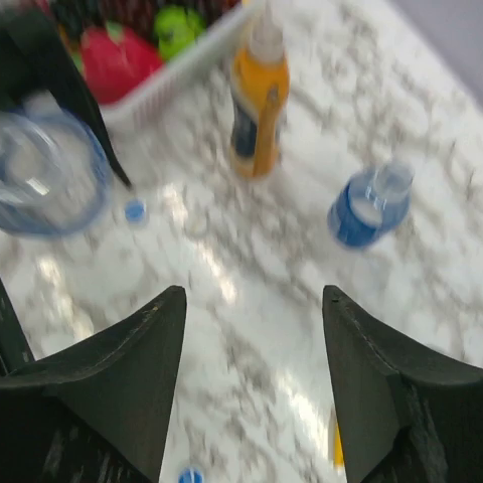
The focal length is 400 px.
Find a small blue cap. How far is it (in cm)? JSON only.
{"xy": [136, 208], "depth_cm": 49.5}
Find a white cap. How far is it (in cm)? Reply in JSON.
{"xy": [265, 40], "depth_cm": 33.9}
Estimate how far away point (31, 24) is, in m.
0.206
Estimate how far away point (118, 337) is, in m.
0.095
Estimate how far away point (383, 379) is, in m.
0.068
